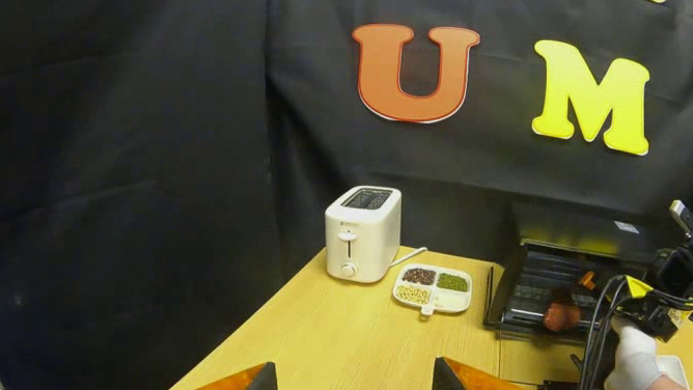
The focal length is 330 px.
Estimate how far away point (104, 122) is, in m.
0.491
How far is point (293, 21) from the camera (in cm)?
66.0
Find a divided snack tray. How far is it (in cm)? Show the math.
Location: (430, 285)
Edge pixels: (394, 284), (470, 297)
Apparent size = sqrt((470 - 394)**2 + (297 - 284)**2) = 77 px
Real size ~ 15.1 cm
Distance from the camera = focal length * real size / apparent size = 330 * 15.1 / 77 = 64.7 cm
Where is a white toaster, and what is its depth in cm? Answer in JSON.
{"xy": [365, 210], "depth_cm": 61.5}
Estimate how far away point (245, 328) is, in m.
0.503
